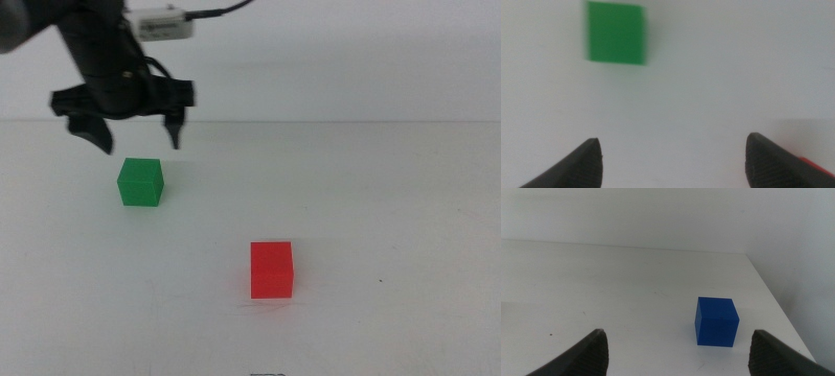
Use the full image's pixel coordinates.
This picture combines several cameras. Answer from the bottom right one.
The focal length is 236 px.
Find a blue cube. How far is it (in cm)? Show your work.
Location: (715, 321)
Opposite edges: (715, 345), (718, 298)
Span in the image = √((718 − 715)² + (345 − 298)²) = 47 px
Real span ≈ 6.9 cm
Distance = focal length × real span ÷ span in the image = 236 × 6.9 ÷ 47 = 34.6 cm
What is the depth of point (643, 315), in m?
0.396
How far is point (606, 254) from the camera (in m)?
0.597
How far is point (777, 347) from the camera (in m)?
0.097
